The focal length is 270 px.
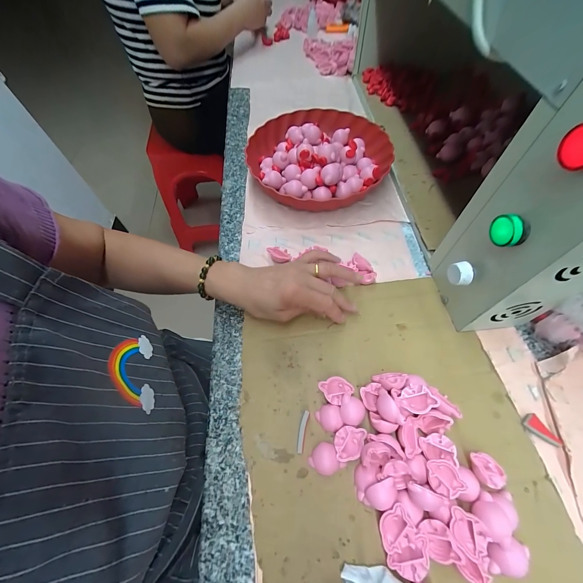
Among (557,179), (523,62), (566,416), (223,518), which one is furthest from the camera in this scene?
(523,62)

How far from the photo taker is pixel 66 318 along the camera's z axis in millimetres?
196

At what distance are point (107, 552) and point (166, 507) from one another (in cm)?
4.3

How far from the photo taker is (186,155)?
98.9 centimetres

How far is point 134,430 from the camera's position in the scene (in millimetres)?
209

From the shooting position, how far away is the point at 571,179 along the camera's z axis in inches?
7.61

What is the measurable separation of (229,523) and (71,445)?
17.1 centimetres

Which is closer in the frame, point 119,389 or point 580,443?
point 119,389

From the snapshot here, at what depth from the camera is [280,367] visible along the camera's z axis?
0.326 m

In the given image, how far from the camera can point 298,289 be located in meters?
0.298

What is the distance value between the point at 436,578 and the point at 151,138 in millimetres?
1242

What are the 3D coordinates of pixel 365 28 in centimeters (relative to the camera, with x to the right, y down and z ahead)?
(25.2, -89.3, 92.3)

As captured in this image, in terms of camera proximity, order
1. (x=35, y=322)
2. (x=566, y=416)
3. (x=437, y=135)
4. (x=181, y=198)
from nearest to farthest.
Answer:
(x=35, y=322), (x=566, y=416), (x=437, y=135), (x=181, y=198)

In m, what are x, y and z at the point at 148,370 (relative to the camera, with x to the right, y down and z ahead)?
(-0.125, 0.069, 0.238)

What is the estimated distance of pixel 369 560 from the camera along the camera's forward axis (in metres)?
0.236

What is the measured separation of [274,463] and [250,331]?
148 millimetres

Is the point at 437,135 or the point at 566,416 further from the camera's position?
the point at 437,135

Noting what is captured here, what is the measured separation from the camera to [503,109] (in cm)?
52.4

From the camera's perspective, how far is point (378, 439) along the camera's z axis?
10.49 inches

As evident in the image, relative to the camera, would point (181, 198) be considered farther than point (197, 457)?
Yes

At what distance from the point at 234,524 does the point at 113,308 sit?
23.1 cm

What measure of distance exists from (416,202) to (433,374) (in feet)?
0.933

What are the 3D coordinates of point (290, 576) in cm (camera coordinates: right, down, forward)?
(-0.1, 24.7, 23.6)
